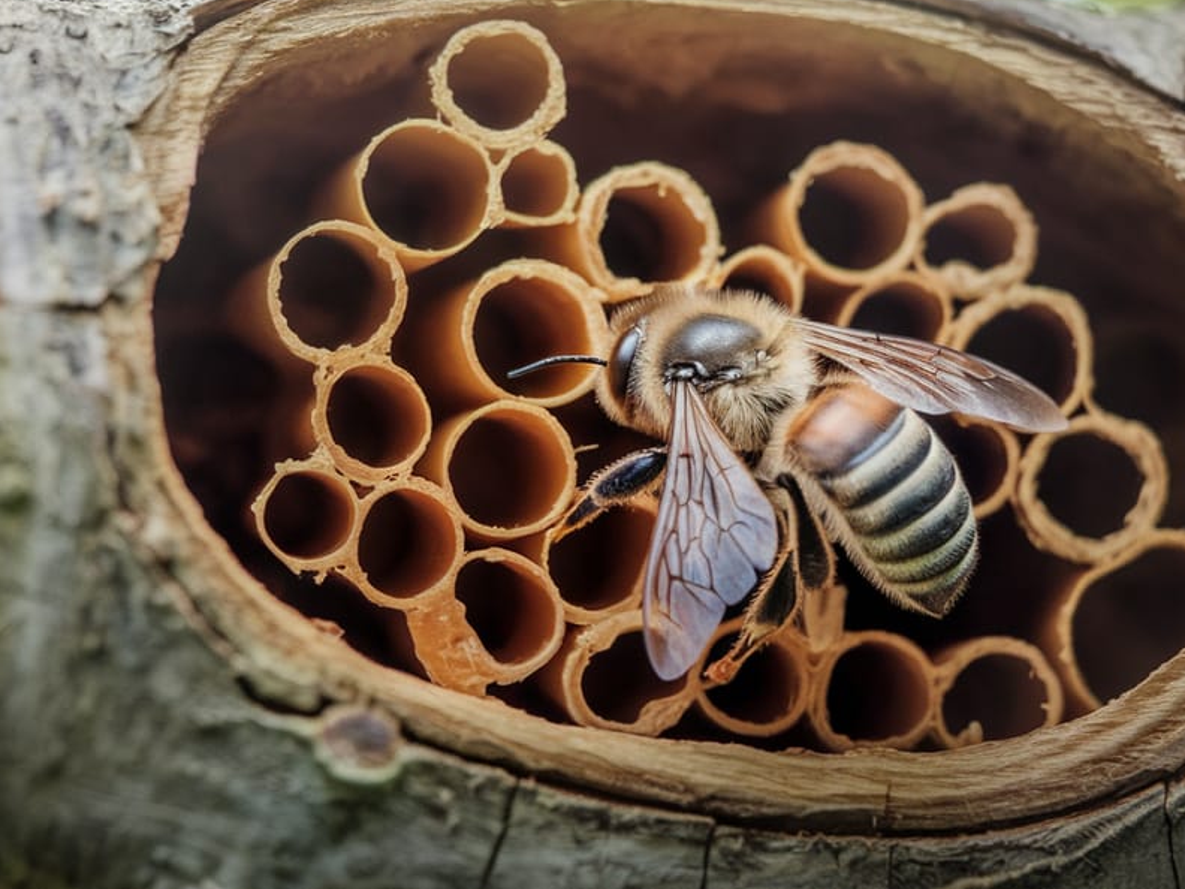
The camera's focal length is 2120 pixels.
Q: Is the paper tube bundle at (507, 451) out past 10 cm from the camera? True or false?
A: false
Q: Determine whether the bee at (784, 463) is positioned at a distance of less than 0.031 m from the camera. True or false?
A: false
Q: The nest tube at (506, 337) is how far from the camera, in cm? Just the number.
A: 7.9
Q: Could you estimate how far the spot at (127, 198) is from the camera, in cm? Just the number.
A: 6.1
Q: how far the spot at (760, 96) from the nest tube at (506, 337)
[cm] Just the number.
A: 1.3
